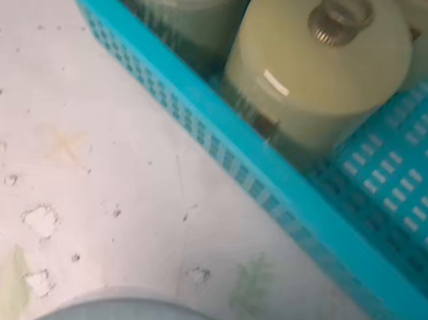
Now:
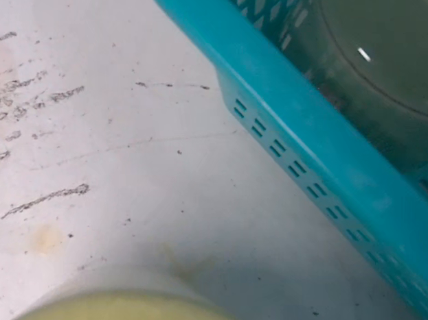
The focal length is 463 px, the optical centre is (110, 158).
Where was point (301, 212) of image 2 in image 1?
[142, 101]
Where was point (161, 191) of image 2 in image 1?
[50, 92]
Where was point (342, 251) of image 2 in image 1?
[169, 125]
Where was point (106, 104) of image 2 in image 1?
[15, 40]
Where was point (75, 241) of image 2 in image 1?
out of view
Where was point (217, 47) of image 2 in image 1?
out of view
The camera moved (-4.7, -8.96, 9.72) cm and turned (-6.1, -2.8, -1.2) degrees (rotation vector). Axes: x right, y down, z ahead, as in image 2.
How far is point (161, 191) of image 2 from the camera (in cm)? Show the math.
In image 1: (50, 92)
Lens distortion: small, but non-square pixels can throw off triangulation
Depth by eye ~ 21.3 cm
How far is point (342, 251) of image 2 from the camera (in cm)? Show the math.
In image 1: (169, 125)
Lens distortion: small, but non-square pixels can throw off triangulation
Depth by eye ~ 20.3 cm
